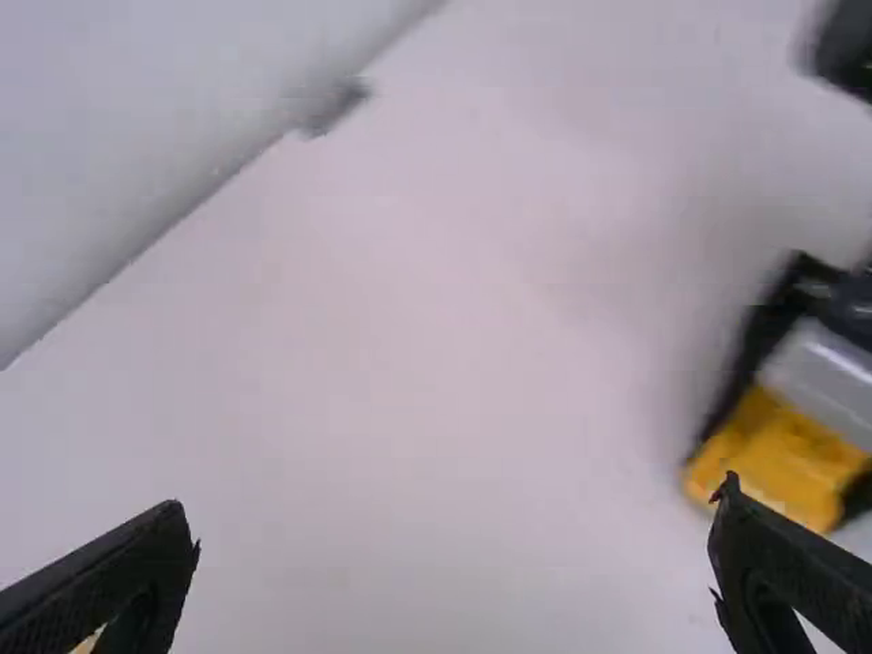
Operator: Give the horizontal offset in the image from the fingertips to the yellow block. No need to be exact. Reply in plain English.
Robot: For the yellow block: 153 mm right.
Operator: How far forward is the yellow block, measured from the fingertips along where the gripper points? No need to be exact. Reply in plain English.
Robot: I'd say 113 mm.
